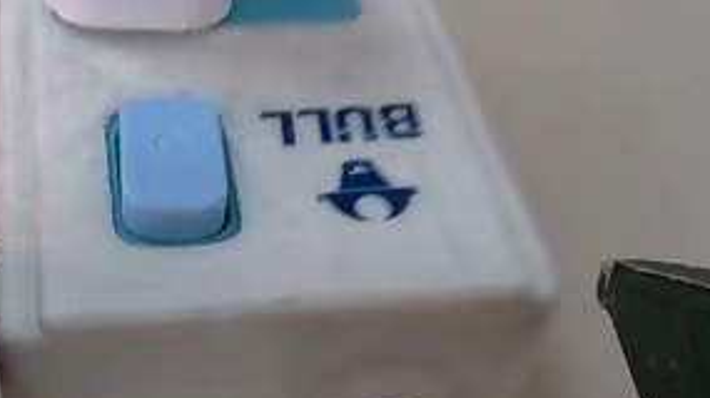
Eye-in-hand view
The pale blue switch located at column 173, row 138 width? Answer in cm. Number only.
1.0

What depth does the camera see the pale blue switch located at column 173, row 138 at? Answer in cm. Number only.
9.9

